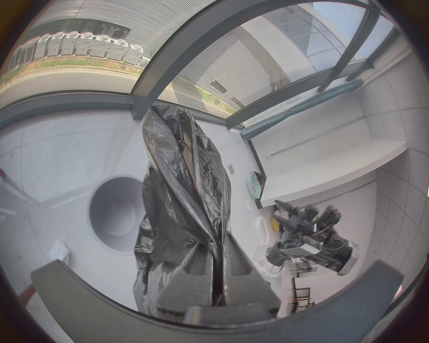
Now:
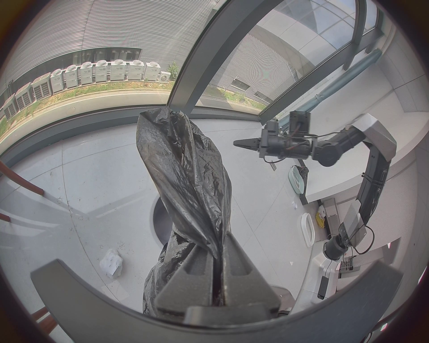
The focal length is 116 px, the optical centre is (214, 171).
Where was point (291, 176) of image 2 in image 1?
[249, 181]
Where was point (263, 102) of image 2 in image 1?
[236, 107]
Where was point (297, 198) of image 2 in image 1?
[253, 202]
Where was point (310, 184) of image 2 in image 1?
[266, 190]
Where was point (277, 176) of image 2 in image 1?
[234, 180]
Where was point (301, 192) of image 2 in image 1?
[257, 197]
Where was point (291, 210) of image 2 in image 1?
[246, 213]
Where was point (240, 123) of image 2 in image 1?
[206, 123]
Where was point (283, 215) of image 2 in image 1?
[237, 217]
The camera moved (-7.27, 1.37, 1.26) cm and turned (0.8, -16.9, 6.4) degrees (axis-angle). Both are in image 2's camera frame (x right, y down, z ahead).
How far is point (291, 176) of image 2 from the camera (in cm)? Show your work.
Same point in image 1: (249, 181)
Lens distortion: too large to triangulate
Depth by eye ≈ 140.8 cm
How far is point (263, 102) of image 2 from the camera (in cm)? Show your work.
Same point in image 1: (236, 107)
Lens distortion: too large to triangulate
Depth by eye ≈ 131.6 cm
